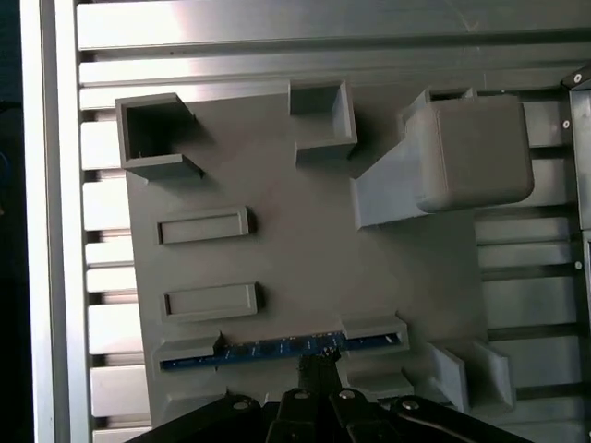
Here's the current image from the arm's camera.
Looking at this photo, what's the depth of the grey holder seen at column 237, row 224? Give it in millimeters. 220
Looking at this photo, what's the depth of the spot at column 224, row 363? Give it in millimeters. 204
Looking at this photo, what's the depth of the spot at column 190, row 328? Give it in millimeters. 227
Looking at this photo, what's the depth of the spot at column 102, row 100? Give it in millimeters. 239
Looking at this photo, what's the depth of the spot at column 124, row 125? Give it in millimeters. 194
Looking at this photo, what's the depth of the spot at column 320, row 381? Give it in millimeters. 134
